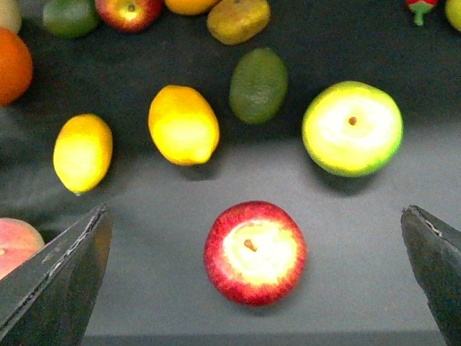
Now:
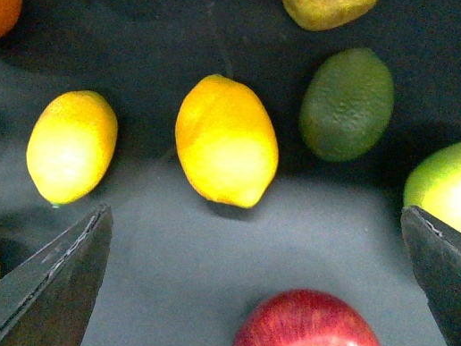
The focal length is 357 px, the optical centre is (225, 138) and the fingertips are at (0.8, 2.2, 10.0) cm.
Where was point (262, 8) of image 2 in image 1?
[197, 37]
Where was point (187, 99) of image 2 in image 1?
[152, 104]
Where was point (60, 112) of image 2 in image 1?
[70, 129]
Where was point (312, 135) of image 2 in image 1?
[237, 109]
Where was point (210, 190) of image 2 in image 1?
[175, 155]
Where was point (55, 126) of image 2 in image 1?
[68, 138]
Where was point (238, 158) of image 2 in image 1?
[188, 130]
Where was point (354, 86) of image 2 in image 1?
[254, 71]
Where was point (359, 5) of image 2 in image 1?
[256, 22]
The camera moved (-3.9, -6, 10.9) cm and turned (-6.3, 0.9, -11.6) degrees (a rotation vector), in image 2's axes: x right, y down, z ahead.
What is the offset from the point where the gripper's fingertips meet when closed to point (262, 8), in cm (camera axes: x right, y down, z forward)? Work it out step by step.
In image 1: (197, 37)
Lens distortion: small
Without the rotation = (197, 37) rotated by (6.3, -0.9, 11.6) degrees = (216, -11)
Parallax in x = 216 - 262 = -46 px
Pixels from centre = 216 - 225 = -9 px
Depth = (focal length * move right - pixels from centre * move ahead) / parallax = (357 * (-3.9) - (-9) * 10.9) / (-46) = (-1392.3 - (-98.1)) / (-46) = -1294.2 / (-46) = 28.1 cm
Right of the camera = (x - centre x) * depth / focal length = (262 - 225) * 28.1 / 357 = 2.9 cm
Down from the camera = (y - centre y) * depth / focal length = (8 - 138) * 28.1 / 357 = -10.2 cm
From the fingertips = (right, down, depth) - fingertips = (2.9, -10.2, 28.1) - (0.8, 2.2, 10.0) = (2.1, -12.4, 18.1) cm
Between the fingers? no
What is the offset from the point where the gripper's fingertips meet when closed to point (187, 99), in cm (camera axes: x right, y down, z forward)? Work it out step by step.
In image 1: (152, 104)
Lens distortion: small
Without the rotation = (152, 104) rotated by (6.3, -0.9, 11.6) degrees = (157, 49)
Parallax in y = 49 - 99 = -50 px
Pixels from centre = 49 - 138 = -89 px
Depth = (focal length * move down - pixels from centre * move ahead) / parallax = (357 * (-6) - (-89) * 10.9) / (-50) = (-2142 - (-970.1)) / (-50) = -1171.9 / (-50) = 23.4 cm
Right of the camera = (x - centre x) * depth / focal length = (187 - 225) * 23.4 / 357 = -2.5 cm
Down from the camera = (y - centre y) * depth / focal length = (99 - 138) * 23.4 / 357 = -2.6 cm
From the fingertips = (right, down, depth) - fingertips = (-2.5, -2.6, 23.4) - (0.8, 2.2, 10.0) = (-3.3, -4.8, 13.4) cm
Between the fingers? no
